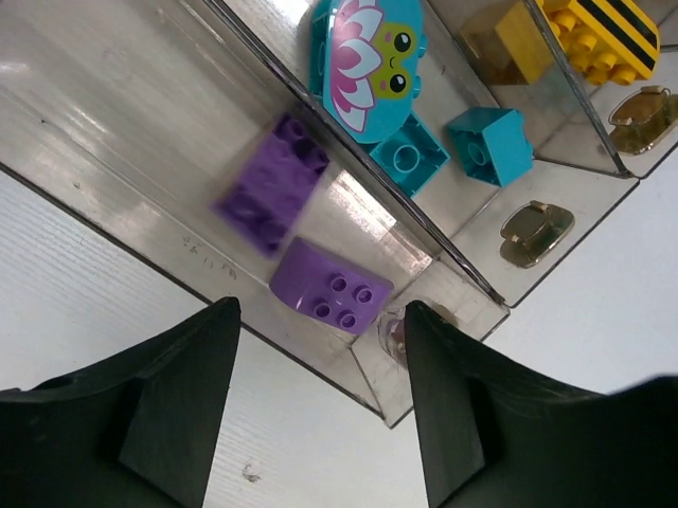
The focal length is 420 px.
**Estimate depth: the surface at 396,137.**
Close to 19 centimetres.

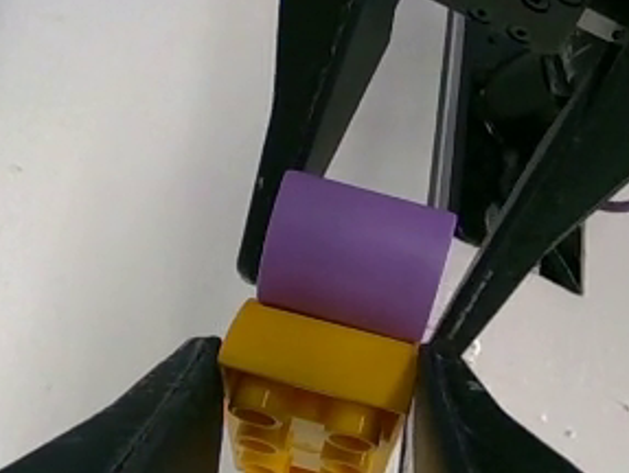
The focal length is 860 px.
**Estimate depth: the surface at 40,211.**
Close to 37 centimetres.

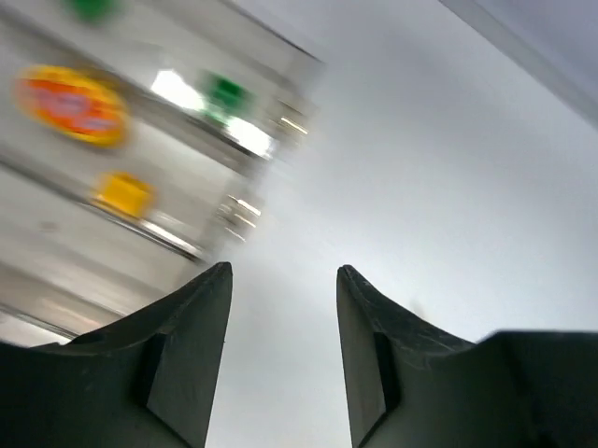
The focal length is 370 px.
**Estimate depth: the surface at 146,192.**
Close to 27 centimetres.

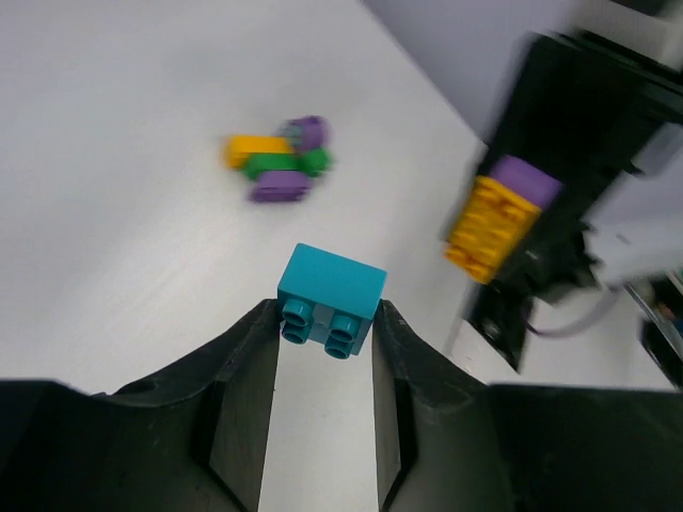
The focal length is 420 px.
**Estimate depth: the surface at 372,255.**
Close to 50 centimetres.

